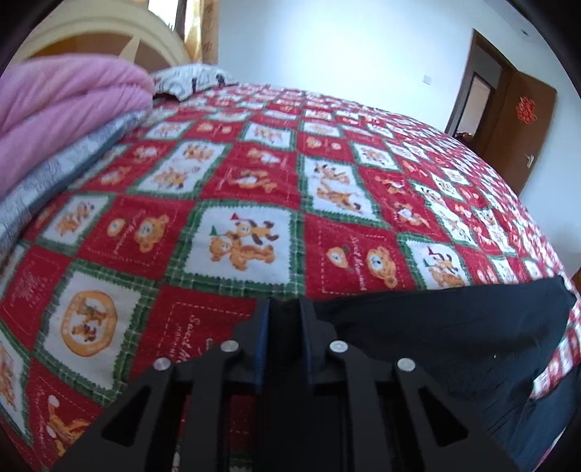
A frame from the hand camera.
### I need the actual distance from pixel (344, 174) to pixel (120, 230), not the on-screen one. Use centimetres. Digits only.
27.3

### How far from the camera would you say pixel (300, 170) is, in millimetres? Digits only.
266

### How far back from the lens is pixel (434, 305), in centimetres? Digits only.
13.7

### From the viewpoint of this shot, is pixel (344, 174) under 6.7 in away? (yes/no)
No

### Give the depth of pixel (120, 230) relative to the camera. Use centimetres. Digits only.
15.5

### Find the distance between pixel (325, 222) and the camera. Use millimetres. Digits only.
198

